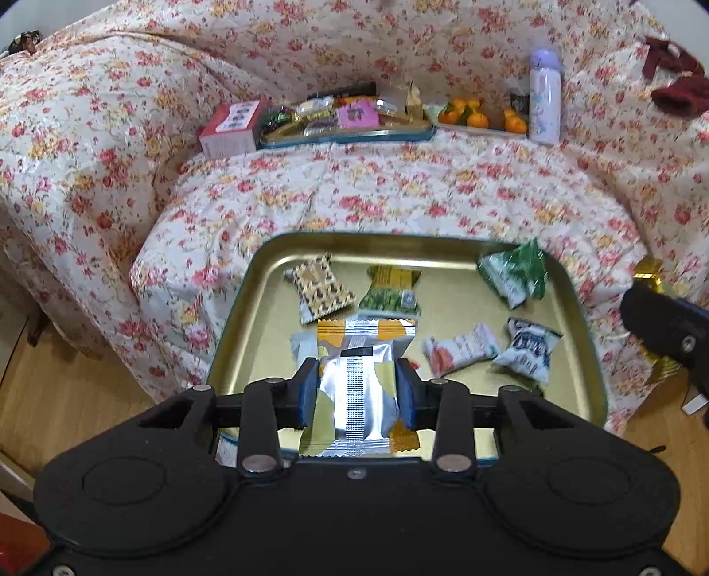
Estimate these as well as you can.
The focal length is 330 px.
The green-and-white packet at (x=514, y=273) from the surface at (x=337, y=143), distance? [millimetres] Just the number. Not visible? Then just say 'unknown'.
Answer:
364
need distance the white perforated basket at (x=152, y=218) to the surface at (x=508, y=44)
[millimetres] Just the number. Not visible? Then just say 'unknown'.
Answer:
unknown
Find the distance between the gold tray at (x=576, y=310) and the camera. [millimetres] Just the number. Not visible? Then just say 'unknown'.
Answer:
253
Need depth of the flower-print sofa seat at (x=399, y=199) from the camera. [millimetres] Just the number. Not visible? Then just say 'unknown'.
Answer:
411
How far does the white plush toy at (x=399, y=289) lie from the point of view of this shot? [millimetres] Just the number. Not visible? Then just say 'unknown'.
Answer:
unknown
